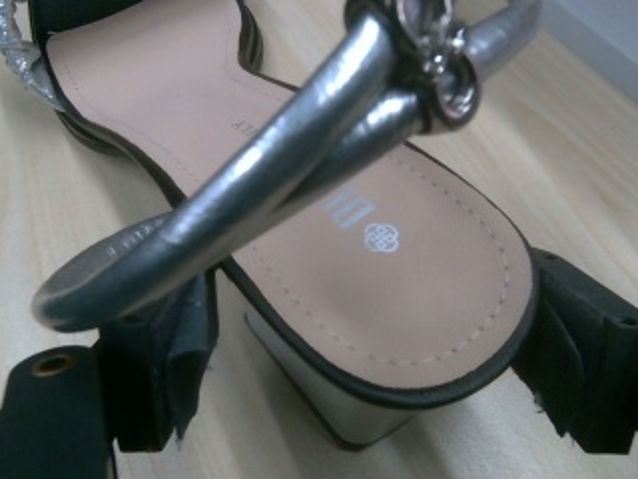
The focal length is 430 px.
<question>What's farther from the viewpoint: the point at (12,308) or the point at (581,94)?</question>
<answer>the point at (581,94)</answer>
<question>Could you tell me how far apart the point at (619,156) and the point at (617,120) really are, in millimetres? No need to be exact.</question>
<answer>approx. 19 mm</answer>
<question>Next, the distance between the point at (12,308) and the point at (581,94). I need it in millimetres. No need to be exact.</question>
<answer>approx. 231 mm</answer>
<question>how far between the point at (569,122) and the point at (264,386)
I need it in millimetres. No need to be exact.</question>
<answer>approx. 158 mm</answer>
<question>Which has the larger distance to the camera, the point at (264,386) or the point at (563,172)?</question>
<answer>the point at (563,172)</answer>
